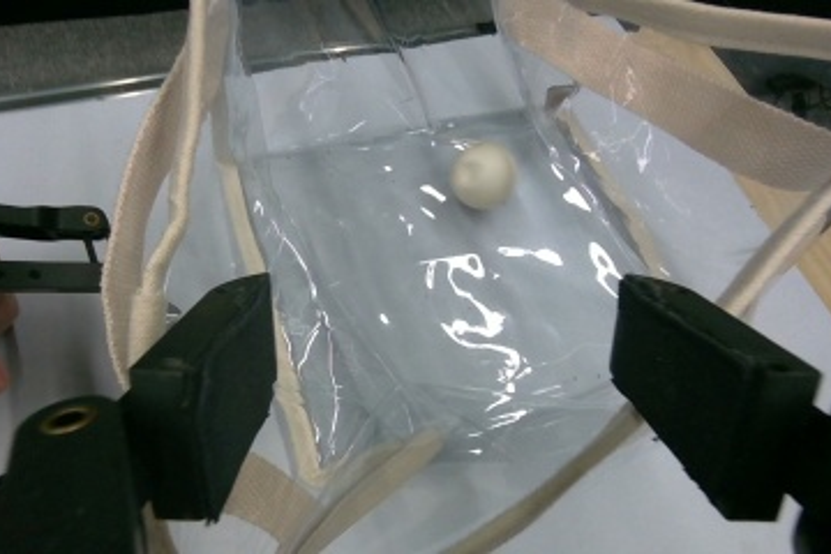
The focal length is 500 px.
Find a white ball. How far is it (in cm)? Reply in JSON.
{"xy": [483, 169], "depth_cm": 33.5}
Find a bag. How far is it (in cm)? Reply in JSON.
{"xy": [448, 400], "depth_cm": 27.3}
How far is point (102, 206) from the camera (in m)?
0.295
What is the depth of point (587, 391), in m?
0.284
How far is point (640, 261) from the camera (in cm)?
32.7
